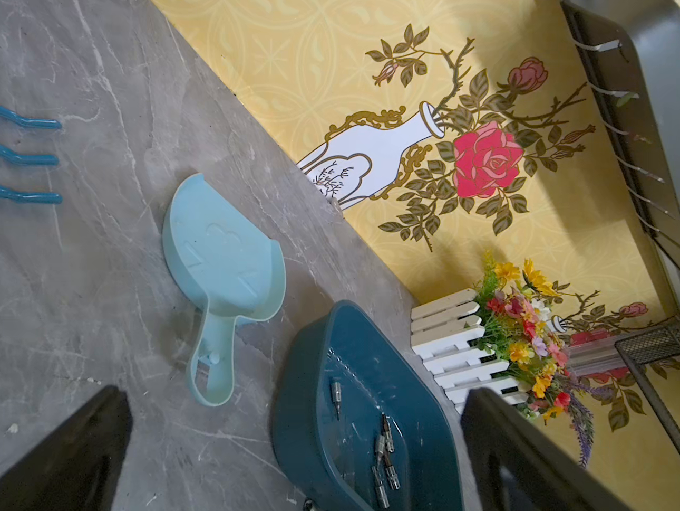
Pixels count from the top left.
<question>How much approach distance remains between the fingertips and the dark teal storage box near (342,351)? In inches, please. Roughly is fine. Number only.</question>
<answer>9</answer>
<question>How much approach distance remains between the fingertips and the light blue dustpan? In inches, please. Roughly is fine. Number only.</question>
<answer>9</answer>
